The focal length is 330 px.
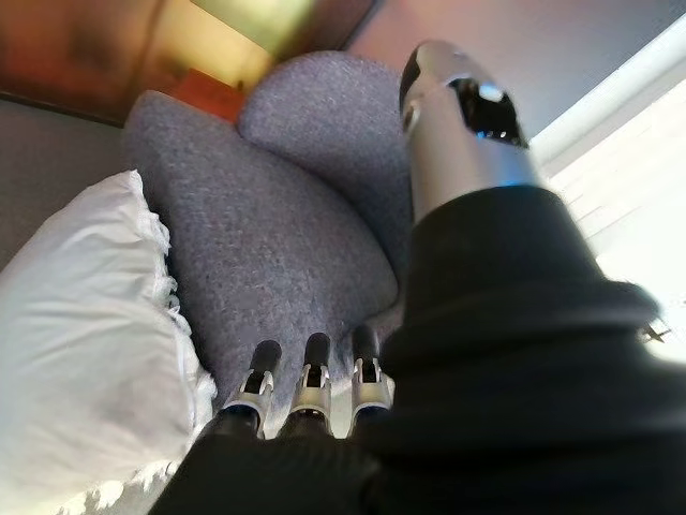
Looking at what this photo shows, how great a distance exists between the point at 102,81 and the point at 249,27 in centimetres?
43.4

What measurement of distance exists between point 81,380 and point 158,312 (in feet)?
0.30

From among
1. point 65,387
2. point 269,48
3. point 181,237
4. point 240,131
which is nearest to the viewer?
point 65,387

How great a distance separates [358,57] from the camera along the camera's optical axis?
715 mm

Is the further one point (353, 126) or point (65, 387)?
point (353, 126)

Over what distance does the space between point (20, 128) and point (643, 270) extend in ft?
7.97

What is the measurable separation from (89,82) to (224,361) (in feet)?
3.05

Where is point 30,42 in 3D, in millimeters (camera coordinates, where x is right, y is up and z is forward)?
(-700, 504, 739)

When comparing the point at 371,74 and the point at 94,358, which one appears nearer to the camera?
the point at 94,358

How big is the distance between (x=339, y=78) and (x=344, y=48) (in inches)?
23.61

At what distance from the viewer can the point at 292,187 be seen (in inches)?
26.89

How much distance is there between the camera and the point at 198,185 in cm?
49.3

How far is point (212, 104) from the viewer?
1.10m

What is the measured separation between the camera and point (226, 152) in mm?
590

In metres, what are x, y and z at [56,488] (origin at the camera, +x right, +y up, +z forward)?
(-0.288, -0.236, 0.334)

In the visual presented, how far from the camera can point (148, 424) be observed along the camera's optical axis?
315 mm

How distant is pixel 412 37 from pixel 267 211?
2.845 feet

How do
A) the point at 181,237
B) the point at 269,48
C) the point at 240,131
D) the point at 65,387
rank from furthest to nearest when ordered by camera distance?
the point at 269,48 > the point at 240,131 > the point at 181,237 > the point at 65,387

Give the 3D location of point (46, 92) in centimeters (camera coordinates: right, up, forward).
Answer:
(-74.5, 43.6, 84.0)

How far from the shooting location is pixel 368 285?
2.206ft

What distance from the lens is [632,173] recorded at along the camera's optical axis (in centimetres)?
153.3

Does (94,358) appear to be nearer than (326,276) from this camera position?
Yes

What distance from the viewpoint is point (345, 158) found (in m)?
0.82
